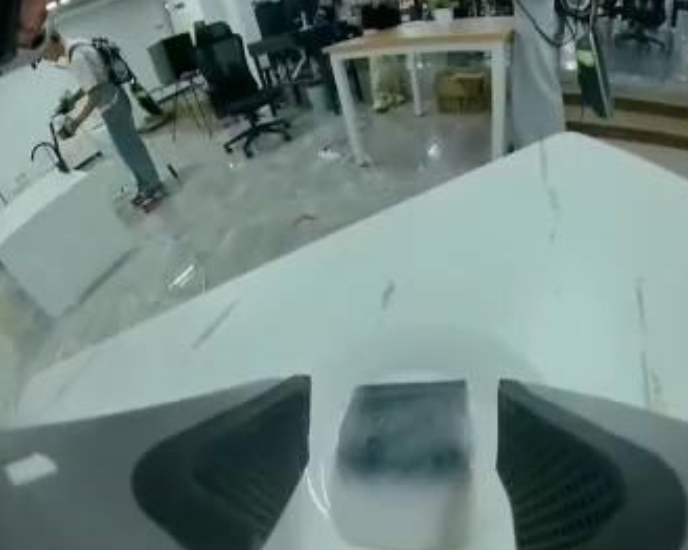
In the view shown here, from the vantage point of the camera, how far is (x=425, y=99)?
275.4 centimetres

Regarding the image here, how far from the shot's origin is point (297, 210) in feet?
6.248

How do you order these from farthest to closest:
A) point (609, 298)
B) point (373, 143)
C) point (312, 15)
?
point (312, 15) > point (373, 143) > point (609, 298)

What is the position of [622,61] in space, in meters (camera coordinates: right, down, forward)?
(2.613, -2.015, 1.862)

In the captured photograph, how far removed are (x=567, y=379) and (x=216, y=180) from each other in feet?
9.396

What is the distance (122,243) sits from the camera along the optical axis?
6.946 ft

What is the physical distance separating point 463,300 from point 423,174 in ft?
5.778

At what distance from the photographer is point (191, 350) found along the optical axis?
0.258 meters

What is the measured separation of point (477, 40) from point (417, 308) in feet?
4.590

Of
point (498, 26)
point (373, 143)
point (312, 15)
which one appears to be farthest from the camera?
point (312, 15)

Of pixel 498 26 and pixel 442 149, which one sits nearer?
pixel 498 26

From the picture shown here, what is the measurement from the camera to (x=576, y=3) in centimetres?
76.1

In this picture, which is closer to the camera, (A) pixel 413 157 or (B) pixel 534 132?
(B) pixel 534 132

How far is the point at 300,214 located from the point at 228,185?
0.965 metres

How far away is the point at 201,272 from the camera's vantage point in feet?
5.633

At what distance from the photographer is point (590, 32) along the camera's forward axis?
2.679ft

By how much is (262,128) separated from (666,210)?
3.263m

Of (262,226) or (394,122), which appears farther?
(394,122)

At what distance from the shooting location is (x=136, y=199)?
273.9cm

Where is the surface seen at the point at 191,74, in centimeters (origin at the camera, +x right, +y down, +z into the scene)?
(-196.7, -234.8, 332.3)

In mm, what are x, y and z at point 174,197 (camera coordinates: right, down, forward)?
(-1480, -625, 2608)

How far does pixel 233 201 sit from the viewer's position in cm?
222.1

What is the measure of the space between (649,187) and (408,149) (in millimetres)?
2051
